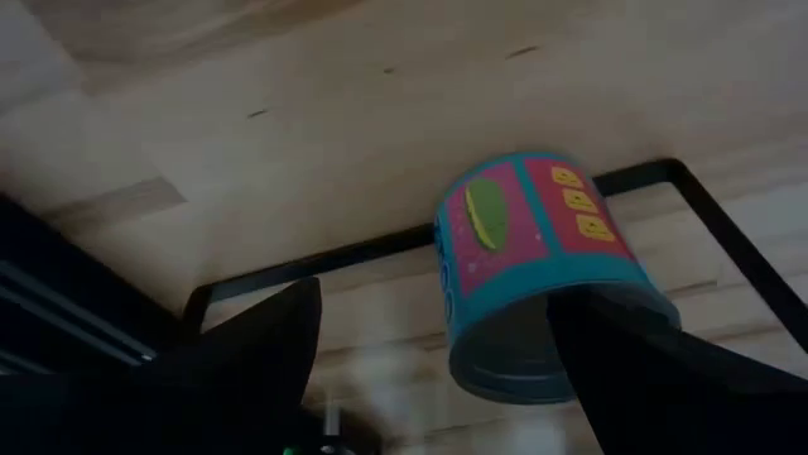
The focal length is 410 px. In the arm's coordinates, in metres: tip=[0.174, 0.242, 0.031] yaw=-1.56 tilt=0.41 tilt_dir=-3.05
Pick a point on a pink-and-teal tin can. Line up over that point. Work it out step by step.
Pink-and-teal tin can: at (537, 271)
Spot straight below the gripper: (434, 220)
Gap right in the picture: about 0.022 m
Gap up in the picture: about 0.012 m, ignoring height (the point only appears below the landing spot because of the viewpoint)
Picture right, in the arm's axes = (cos(yaw), sin(yaw)) = (cos(-1.56), sin(-1.56)) = (0.011, -1.000)
Picture up, in the arm's axes = (-sin(yaw), cos(yaw)) = (1.000, 0.011)
Move = gap right * picture right + gap up * picture up = 0.022 * (0.011, -1.000) + 0.012 * (1.000, 0.011) = (0.012, -0.022) m
Target = tip + move = (0.174, 0.242) + (0.012, -0.022) = (0.186, 0.220) m
Length of the move = sqrt(0.012^2 + (-0.022)^2) = 0.025 m
Lined up before the move (within 0.02 m)? 0.025 >= 0.02, so no
